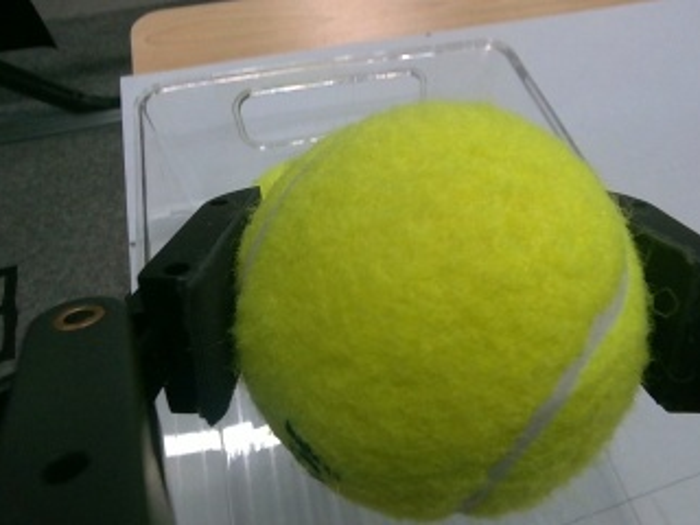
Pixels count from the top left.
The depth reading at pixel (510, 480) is 2 inches.
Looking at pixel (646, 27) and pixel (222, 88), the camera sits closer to pixel (222, 88).
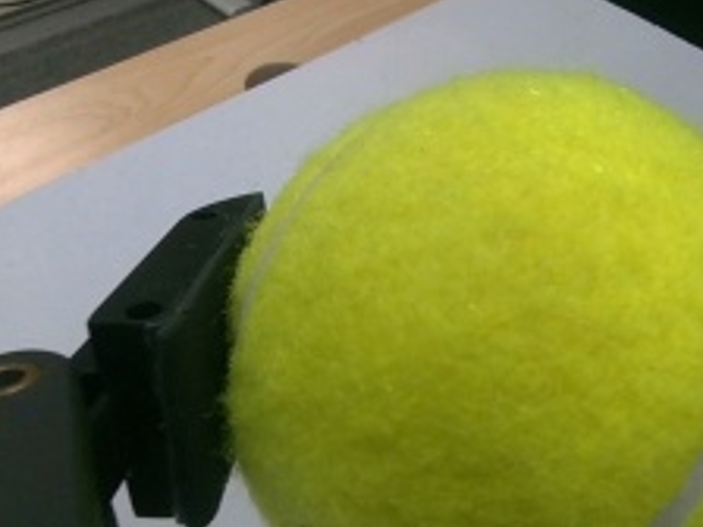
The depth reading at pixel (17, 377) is 3 inches.
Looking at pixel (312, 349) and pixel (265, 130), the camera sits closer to pixel (312, 349).
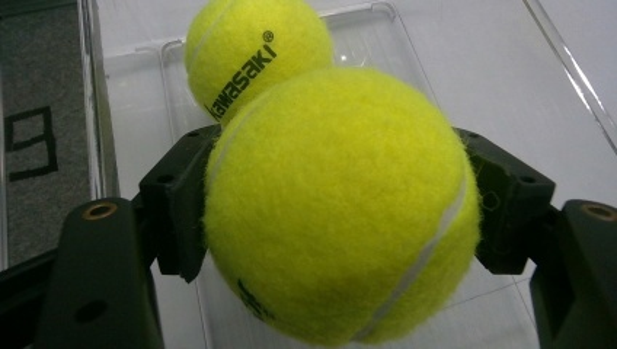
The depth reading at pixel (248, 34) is 4 inches.
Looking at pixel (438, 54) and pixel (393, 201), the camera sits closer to pixel (393, 201).
